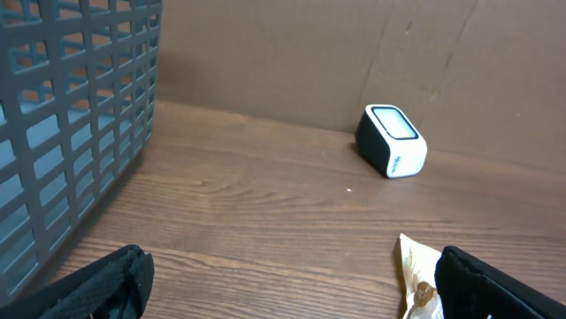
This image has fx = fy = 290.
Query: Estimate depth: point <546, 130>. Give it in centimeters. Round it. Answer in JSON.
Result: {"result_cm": 62}
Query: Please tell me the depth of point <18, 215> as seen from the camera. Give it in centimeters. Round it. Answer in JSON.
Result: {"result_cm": 18}
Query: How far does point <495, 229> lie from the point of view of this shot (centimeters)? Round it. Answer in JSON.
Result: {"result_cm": 42}
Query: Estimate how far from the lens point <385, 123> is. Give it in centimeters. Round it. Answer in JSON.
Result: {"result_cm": 50}
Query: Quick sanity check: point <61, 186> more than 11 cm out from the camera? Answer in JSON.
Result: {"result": true}
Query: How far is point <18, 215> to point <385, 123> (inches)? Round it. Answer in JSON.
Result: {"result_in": 19}
